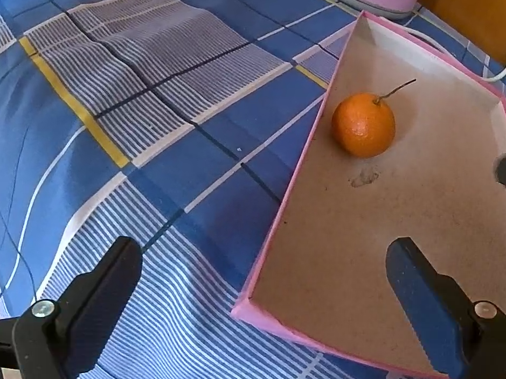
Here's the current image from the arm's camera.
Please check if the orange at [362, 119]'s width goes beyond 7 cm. no
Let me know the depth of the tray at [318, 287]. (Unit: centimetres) 14.1 cm
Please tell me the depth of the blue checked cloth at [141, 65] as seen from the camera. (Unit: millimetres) 206 mm
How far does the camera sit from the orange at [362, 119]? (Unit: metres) 0.181 m
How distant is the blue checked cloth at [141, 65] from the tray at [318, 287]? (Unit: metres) 0.171 m
